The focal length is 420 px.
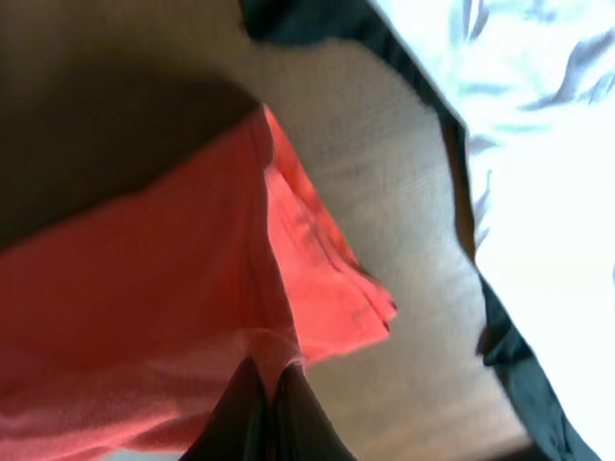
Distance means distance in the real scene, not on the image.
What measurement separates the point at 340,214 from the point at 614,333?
224mm

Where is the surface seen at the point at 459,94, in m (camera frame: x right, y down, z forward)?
(0.075, -0.068, 0.215)

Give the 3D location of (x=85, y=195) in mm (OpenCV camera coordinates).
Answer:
(-132, -21, 234)

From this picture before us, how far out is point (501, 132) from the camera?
22.7 cm

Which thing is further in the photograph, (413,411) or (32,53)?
(413,411)

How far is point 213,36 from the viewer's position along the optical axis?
20.5 centimetres

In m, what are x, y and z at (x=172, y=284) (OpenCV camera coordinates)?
(-0.076, 0.031, 0.228)

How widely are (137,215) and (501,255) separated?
0.22 meters

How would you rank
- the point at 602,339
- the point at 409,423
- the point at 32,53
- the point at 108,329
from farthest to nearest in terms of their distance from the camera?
the point at 409,423 > the point at 602,339 > the point at 108,329 > the point at 32,53

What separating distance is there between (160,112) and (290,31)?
0.08m

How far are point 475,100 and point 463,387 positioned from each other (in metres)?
0.23

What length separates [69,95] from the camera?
0.21 m

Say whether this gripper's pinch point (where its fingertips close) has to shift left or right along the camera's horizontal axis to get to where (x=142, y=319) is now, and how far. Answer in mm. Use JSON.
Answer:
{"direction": "left", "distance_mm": 85}

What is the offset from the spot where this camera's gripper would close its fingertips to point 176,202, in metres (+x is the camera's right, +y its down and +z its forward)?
(-0.064, -0.050, 0.133)

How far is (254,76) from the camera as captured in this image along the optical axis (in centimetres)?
21.6

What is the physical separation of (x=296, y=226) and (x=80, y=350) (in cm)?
14.8

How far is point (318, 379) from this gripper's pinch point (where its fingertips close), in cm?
24.4

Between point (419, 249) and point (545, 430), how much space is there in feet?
0.73

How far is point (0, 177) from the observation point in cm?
22.3

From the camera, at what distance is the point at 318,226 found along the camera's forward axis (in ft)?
0.83

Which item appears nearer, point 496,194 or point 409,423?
point 496,194

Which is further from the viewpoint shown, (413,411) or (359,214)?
(413,411)

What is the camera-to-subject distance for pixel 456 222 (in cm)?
27.2

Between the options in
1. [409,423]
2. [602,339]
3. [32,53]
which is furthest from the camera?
[409,423]

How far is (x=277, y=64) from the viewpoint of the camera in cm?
21.5

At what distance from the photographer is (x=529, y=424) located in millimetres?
365

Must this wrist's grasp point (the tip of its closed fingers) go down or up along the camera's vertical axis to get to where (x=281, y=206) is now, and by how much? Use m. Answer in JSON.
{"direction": "up", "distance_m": 0.048}
